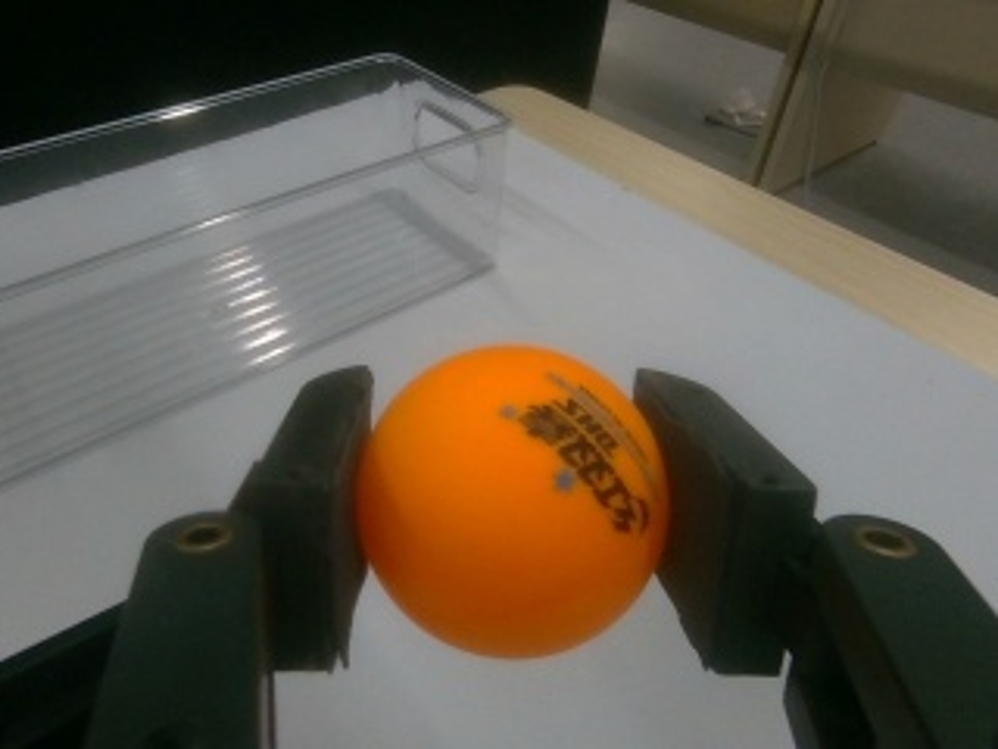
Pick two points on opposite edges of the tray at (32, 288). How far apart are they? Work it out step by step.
True size ≈ 12.1 cm
Opposite edges: (112, 122), (183, 401)
Size in pixels = √((183 − 112)² + (401 − 122)²) = 288 px
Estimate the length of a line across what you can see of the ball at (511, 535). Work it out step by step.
True size ≈ 3.6 cm
Opposite edges: (511, 347), (511, 656)
Size in pixels = 656 − 347 = 309 px
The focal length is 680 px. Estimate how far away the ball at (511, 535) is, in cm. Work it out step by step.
Depth = focal length × true size ÷ size in pixels = 680 × 3.6 ÷ 309 = 7.9 cm
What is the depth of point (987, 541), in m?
0.220
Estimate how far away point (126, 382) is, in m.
0.252
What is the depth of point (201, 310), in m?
0.251
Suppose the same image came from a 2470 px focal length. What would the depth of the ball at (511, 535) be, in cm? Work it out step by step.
Depth = focal length × true size ÷ size in pixels = 2470 × 3.6 ÷ 309 = 28.8 cm
